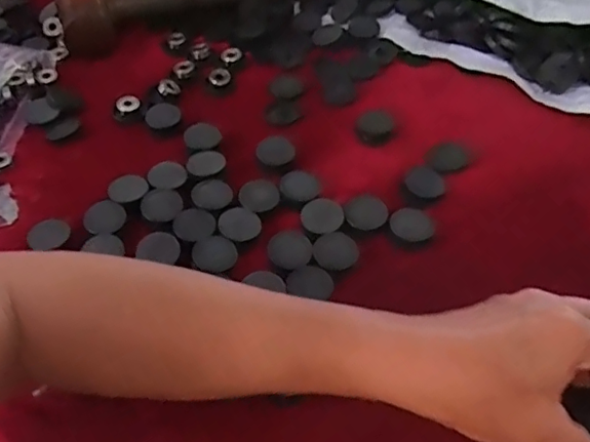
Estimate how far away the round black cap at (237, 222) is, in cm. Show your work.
Opposite edges: (217, 224), (261, 224)
Real size: about 3.5 cm
Apparent size = 261 - 217 = 44 px
Focal length: about 580 px
Distance = focal length * real size / apparent size = 580 * 3.5 / 44 = 46.1 cm
